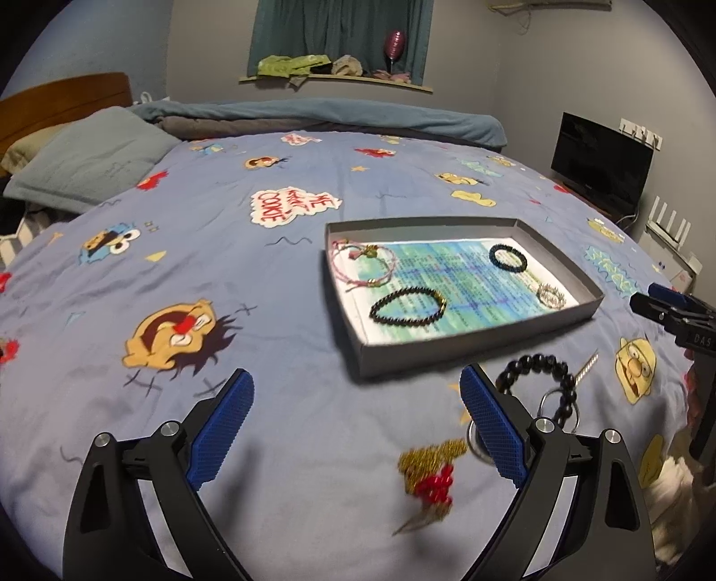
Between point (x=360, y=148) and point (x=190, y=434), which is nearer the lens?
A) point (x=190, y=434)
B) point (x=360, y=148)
A
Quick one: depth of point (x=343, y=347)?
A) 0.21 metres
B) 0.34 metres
A
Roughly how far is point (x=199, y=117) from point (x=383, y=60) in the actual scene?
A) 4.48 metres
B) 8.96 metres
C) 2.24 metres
C
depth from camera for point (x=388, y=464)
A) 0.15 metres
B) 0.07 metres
A
